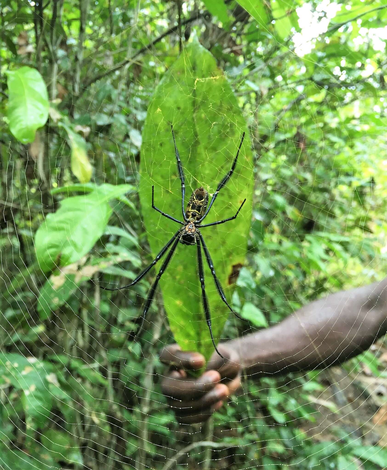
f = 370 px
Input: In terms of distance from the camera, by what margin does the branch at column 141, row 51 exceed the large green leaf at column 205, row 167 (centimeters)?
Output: roughly 18.9 centimetres
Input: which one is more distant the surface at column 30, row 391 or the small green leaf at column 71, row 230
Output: the surface at column 30, row 391
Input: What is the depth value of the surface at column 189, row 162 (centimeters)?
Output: roughly 45.9 centimetres
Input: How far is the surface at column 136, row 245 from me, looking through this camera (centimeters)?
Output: roughly 72.3 centimetres
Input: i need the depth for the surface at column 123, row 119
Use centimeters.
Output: roughly 67.7 centimetres
